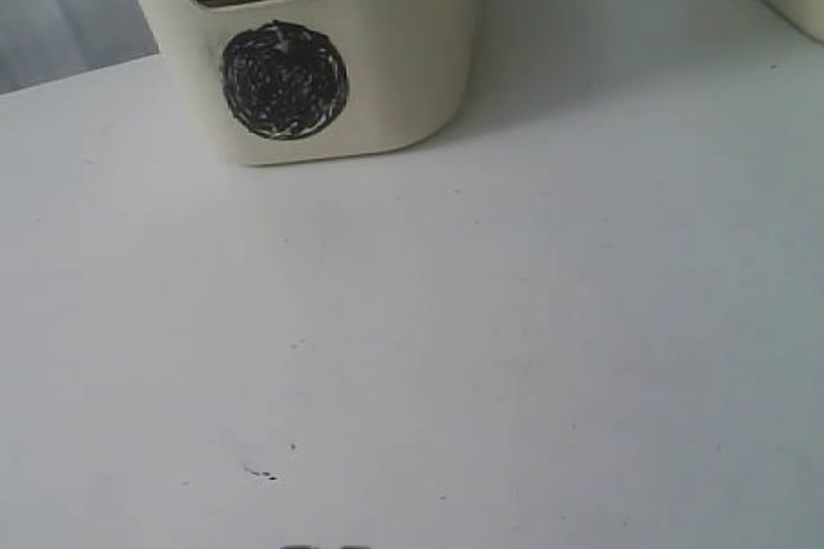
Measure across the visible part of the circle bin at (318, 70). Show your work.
Physical size ≈ 15.5 cm
Opposite edges: (174, 70), (469, 70)
Apparent size = 469 - 174 = 295 px
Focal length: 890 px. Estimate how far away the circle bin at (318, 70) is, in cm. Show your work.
Depth = focal length * physical size / apparent size = 890 * 15.5 / 295 = 46.8 cm
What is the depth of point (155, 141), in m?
0.569
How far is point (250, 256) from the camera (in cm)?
44.3
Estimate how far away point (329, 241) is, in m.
0.436
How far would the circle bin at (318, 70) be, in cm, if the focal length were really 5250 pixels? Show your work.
Depth = focal length * physical size / apparent size = 5250 * 15.5 / 295 = 275.8 cm
